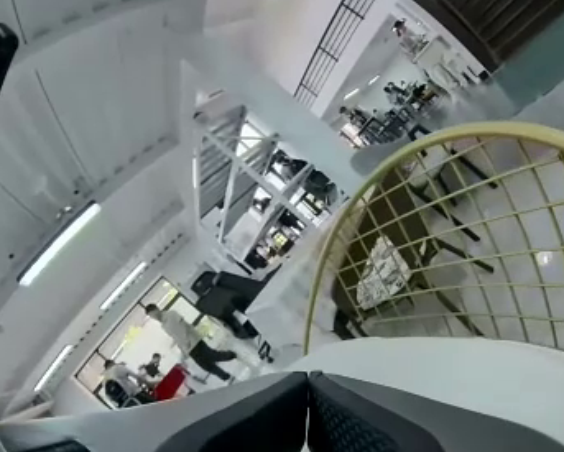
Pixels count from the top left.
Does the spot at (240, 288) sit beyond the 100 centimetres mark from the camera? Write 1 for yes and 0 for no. 1
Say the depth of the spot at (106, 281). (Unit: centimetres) ~361.2 centimetres
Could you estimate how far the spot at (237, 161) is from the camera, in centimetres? ~170.3 centimetres
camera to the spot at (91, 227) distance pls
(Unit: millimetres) ~2830 millimetres
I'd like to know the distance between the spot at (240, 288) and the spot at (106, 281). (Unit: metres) ~3.164 metres
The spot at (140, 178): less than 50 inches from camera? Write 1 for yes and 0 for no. 0
